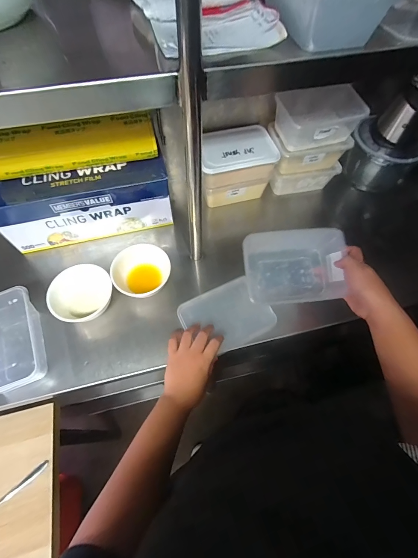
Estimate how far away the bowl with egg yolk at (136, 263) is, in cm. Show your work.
Edges: (109, 271), (170, 271)
Physical size ≈ 12.6 cm
Apparent size = 170 - 109 = 61 px
Focal length ≈ 280 px
Distance from the camera = focal length · physical size / apparent size = 280 · 12.6 / 61 = 57.8 cm
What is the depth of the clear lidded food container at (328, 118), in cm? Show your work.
Edges: (274, 123), (369, 110)
Physical size ≈ 21.0 cm
Apparent size = √((369 - 274)² + (123 - 110)²) = 96 px
Distance from the camera = focal length · physical size / apparent size = 280 · 21.0 / 96 = 61.2 cm
